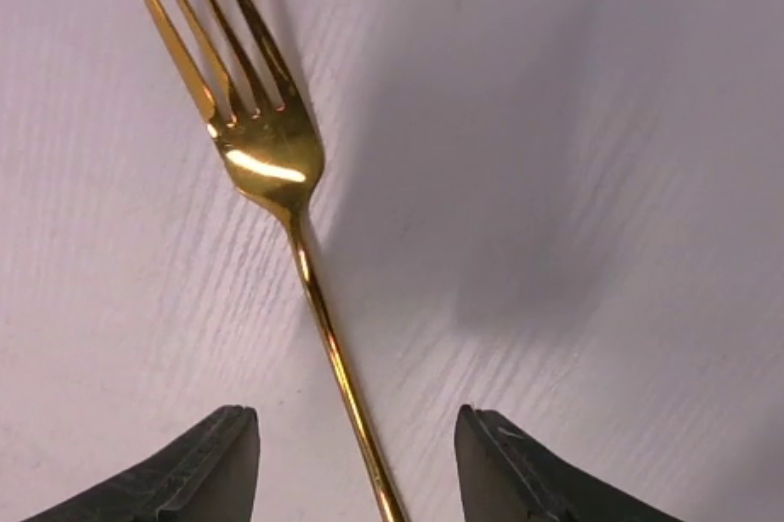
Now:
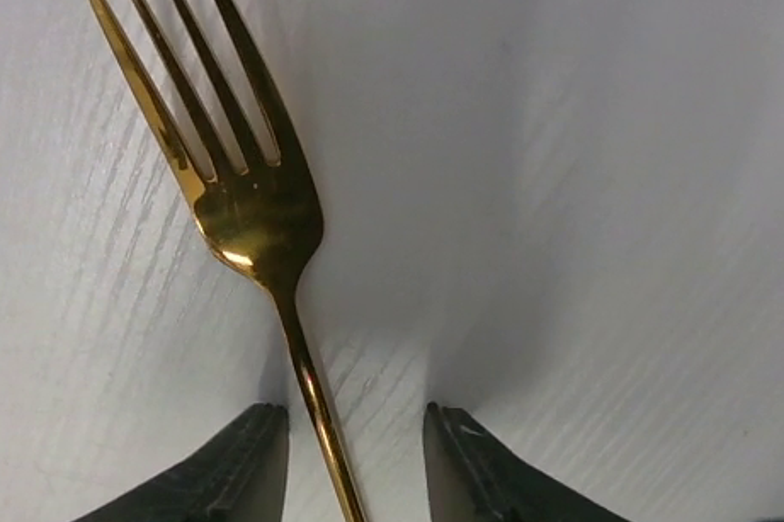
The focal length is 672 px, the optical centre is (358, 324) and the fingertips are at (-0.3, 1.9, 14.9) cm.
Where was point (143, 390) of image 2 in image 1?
[184, 316]
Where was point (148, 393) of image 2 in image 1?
[188, 319]
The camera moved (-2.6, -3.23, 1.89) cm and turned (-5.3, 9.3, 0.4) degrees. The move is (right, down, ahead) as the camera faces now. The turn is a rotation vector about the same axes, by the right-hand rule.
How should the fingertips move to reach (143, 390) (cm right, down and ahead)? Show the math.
Match in image 1: (184, 316)
Lens distortion: small
With the camera's turn undone = (184, 316) rotated by (5.3, -9.3, -0.4) degrees = (60, 253)
Shift in y = 253 − 390 = -137 px
Pixels from centre = 253 − 324 = -71 px
Depth = (focal length × move down − pixels from centre × move ahead) ÷ shift = (672 × (-3.23) − (-71) × 1.89) ÷ (-137) = (-2170.56 − (-134.19)) ÷ (-137) = -2036.37 ÷ (-137) = 14.9 cm
Right of the camera = (x − centre x) × depth ÷ focal length = (143 − 358) × 14.9 ÷ 672 = -4.8 cm
Down from the camera = (y − centre y) × depth ÷ focal length = (390 − 324) × 14.9 ÷ 672 = 1.5 cm
Offset = (right, down, depth) − fingertips = (-4.8, 1.5, 14.9) − (-0.3, 1.9, 14.9) = (-4.5, -0.4, 0.0) cm
Would the fingertips close on that exact spot? maybe
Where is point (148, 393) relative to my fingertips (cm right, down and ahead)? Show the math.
Match in image 1: (188, 319)
Lens distortion: small
With the camera's turn undone = (188, 319) rotated by (5.3, -9.3, -0.4) degrees = (64, 256)
Shift in y = 256 − 393 = -137 px
Pixels from centre = 256 − 324 = -68 px
Depth = (focal length × move down − pixels from centre × move ahead) ÷ shift = (672 × (-3.23) − (-68) × 1.89) ÷ (-137) = (-2170.56 − (-128.52)) ÷ (-137) = -2042.04 ÷ (-137) = 14.9 cm
Right of the camera = (x − centre x) × depth ÷ focal length = (148 − 358) × 14.9 ÷ 672 = -4.7 cm
Down from the camera = (y − centre y) × depth ÷ focal length = (393 − 324) × 14.9 ÷ 672 = 1.5 cm
Offset = (right, down, depth) − fingertips = (-4.7, 1.5, 14.9) − (-0.3, 1.9, 14.9) = (-4.4, -0.4, 0.0) cm
Would the fingertips close on that exact spot? maybe
